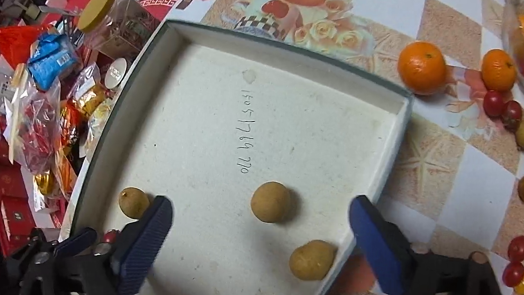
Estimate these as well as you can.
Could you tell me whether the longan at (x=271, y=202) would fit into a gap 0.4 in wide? No
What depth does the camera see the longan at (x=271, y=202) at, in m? 0.14 m
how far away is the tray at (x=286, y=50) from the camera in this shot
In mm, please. 156 mm
